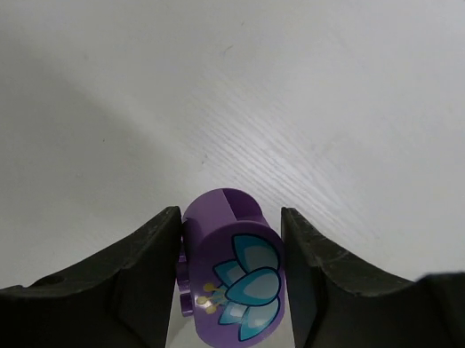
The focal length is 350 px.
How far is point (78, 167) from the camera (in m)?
0.222
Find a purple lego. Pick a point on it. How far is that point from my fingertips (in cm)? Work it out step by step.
Where the fingertips would meet: at (229, 215), depth: about 14.9 cm
Purple lego: at (234, 251), depth: about 12.6 cm
Forward = object depth - fingertip depth = 12.6 - 14.9 = -2.3 cm
Right of the fingertips: about 0.3 cm
Down from the fingertips: about 1.1 cm
Total distance = sqrt(forward^2 + right^2 + down^2) = sqrt((-2.3)^2 + 0.3^2 + 1.1^2) = 2.6 cm
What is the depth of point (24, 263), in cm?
22.4
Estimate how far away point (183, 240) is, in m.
0.141
